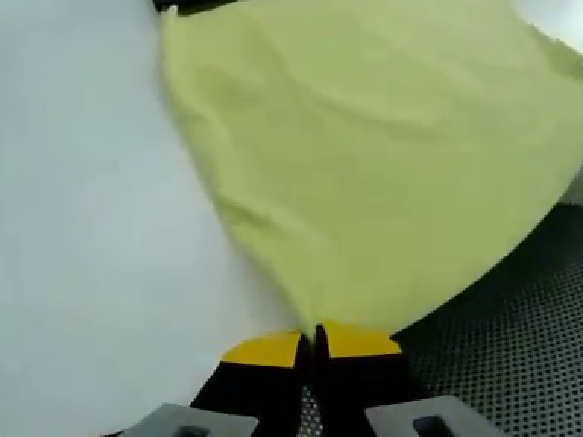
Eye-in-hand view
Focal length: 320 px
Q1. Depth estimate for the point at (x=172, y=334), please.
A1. 14.8 centimetres.

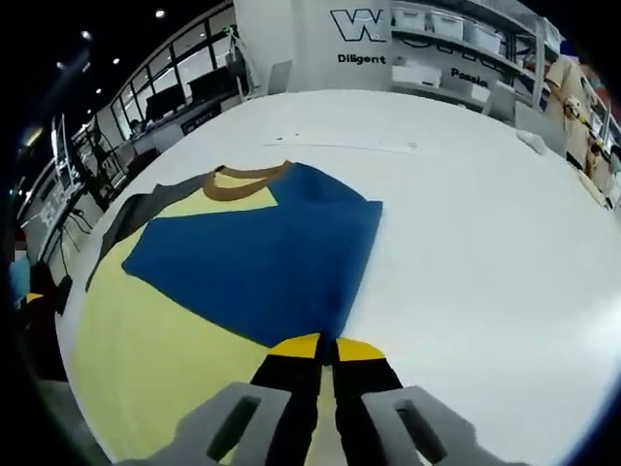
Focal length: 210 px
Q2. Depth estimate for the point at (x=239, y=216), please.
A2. 19.6 centimetres.

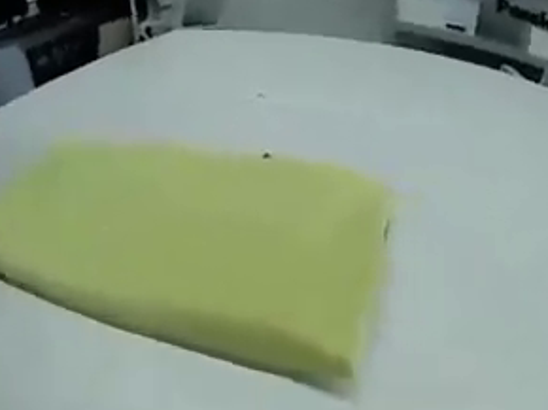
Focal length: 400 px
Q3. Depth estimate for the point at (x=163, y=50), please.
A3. 89.7 centimetres.

